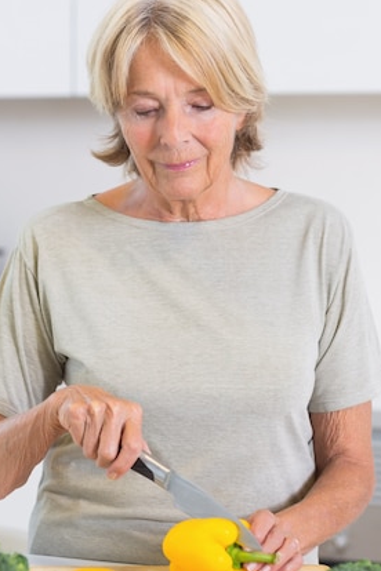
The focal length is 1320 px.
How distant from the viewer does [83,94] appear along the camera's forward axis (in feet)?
9.58

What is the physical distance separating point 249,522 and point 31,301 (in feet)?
1.46

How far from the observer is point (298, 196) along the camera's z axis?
1.89m

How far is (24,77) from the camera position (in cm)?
295

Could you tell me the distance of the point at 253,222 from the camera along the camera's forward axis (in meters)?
1.85

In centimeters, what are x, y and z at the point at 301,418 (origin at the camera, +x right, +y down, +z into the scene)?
(15, 18, 178)

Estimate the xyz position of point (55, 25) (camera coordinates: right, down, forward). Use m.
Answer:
(-0.29, -0.57, 2.90)

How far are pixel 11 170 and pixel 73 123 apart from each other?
0.21 meters

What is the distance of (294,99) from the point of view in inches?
123

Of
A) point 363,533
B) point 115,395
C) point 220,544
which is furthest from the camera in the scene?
point 363,533

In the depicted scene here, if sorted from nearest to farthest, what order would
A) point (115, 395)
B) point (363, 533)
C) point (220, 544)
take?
point (220, 544), point (115, 395), point (363, 533)

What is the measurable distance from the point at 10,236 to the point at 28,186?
14cm

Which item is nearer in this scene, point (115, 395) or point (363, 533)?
point (115, 395)

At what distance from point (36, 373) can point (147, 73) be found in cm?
44

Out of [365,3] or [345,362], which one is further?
[365,3]

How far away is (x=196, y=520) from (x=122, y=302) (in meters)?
0.39

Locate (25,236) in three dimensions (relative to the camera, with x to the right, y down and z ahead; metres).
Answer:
(-0.23, -0.07, 1.86)

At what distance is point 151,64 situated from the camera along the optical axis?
1684mm

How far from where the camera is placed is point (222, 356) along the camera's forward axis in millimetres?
1759

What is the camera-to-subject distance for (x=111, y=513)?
1.73m

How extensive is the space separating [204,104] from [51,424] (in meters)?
0.46

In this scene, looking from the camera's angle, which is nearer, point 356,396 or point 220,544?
point 220,544

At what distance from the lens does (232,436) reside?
5.75 feet
